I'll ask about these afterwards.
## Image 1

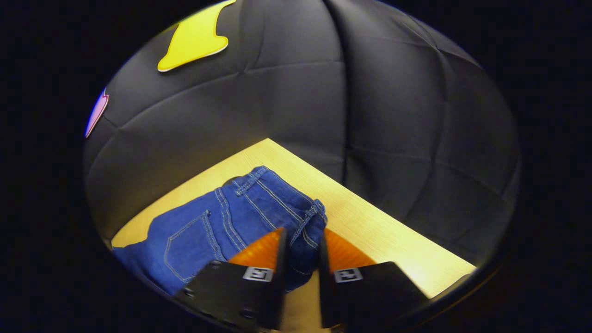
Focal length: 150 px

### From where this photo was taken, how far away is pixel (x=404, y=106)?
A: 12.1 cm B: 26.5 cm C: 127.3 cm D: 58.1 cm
B

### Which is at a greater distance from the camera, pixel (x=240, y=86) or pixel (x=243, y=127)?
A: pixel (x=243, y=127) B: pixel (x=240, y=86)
A

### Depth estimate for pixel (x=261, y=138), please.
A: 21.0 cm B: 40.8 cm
B

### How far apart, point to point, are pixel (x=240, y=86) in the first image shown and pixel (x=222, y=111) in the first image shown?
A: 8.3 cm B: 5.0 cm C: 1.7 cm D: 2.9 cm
A

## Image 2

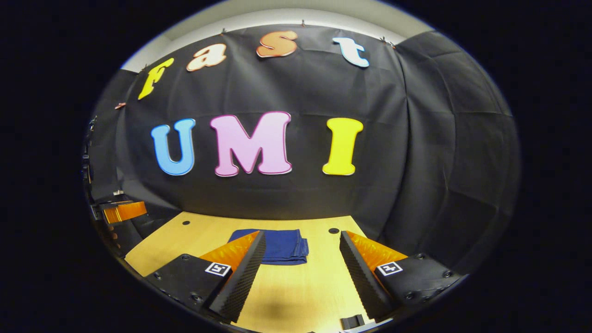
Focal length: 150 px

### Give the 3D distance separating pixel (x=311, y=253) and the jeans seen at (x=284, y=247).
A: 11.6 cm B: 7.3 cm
A

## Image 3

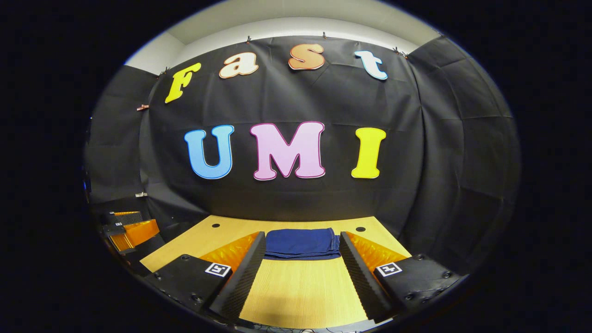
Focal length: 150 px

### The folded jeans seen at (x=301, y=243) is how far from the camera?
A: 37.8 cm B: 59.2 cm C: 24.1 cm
B

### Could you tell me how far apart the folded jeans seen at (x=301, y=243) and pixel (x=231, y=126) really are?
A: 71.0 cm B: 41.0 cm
A

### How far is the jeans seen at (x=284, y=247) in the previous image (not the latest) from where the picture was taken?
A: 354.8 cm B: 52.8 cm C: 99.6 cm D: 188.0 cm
B

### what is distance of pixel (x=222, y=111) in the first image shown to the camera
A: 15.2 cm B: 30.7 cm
B

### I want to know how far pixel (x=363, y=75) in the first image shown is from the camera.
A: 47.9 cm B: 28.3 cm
B

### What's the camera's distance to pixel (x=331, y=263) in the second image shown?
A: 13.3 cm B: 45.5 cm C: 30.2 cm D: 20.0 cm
B

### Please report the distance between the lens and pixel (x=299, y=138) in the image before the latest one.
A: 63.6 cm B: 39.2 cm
A

